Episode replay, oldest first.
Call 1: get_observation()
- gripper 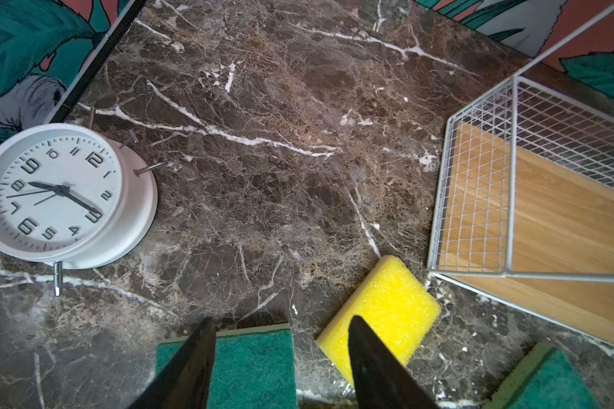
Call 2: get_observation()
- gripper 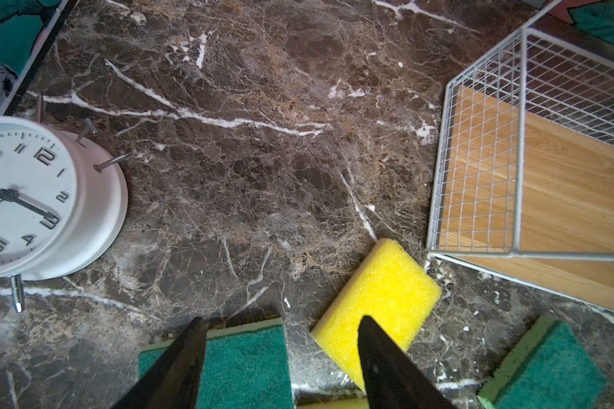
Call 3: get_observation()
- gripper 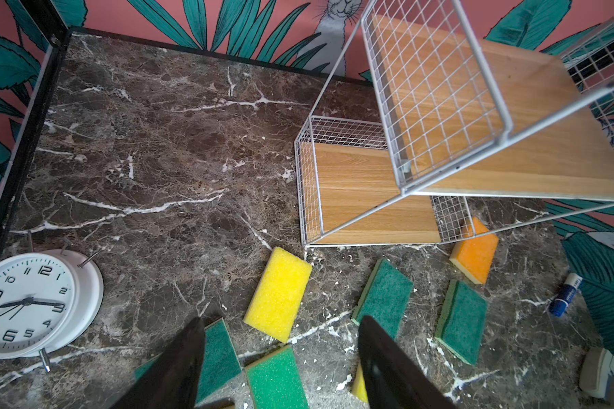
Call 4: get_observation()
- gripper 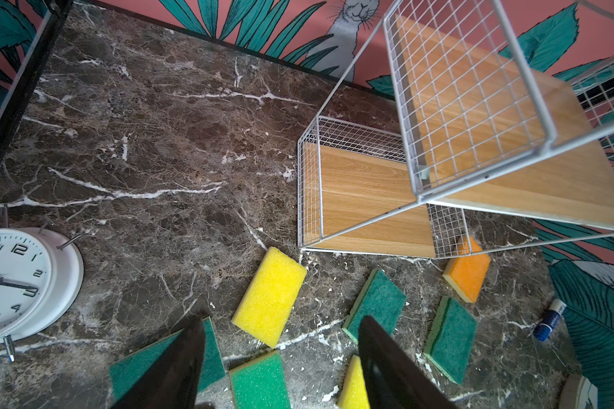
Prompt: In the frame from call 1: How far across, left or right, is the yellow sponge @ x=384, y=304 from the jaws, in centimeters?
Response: Right by 10.4 centimeters.

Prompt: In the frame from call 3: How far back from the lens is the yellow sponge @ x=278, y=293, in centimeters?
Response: 35.2 centimeters.

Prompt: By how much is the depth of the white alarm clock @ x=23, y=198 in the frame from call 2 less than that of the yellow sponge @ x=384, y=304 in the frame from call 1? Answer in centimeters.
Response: 6.3 centimeters.

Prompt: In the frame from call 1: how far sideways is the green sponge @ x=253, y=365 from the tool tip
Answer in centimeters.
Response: Left by 2.1 centimeters.

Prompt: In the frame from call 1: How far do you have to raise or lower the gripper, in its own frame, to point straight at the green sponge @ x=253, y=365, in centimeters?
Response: Down by 12.0 centimeters.

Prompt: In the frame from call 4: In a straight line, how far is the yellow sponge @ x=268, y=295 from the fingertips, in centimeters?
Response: 25.7 centimeters.

